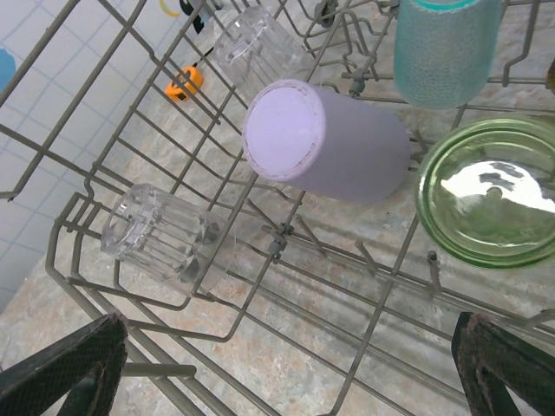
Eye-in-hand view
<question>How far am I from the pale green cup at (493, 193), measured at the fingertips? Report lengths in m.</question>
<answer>0.098 m</answer>
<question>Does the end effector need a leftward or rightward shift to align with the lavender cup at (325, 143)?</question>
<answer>right</answer>
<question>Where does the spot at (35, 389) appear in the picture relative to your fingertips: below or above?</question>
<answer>below</answer>
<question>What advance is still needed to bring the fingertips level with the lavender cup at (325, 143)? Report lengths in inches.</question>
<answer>4.4 in</answer>
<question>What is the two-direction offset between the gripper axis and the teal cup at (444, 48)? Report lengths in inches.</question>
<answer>4.2 in to the right / 2.8 in up</answer>
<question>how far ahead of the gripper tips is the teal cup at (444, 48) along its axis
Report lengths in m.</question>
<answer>0.182 m</answer>
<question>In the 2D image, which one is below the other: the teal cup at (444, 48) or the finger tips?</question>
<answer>the finger tips</answer>
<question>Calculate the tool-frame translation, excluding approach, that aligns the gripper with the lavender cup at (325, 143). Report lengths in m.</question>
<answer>0.021 m to the right / 0.023 m up</answer>
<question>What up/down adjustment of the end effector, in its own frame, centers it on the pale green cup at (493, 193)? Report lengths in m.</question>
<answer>0.021 m up</answer>
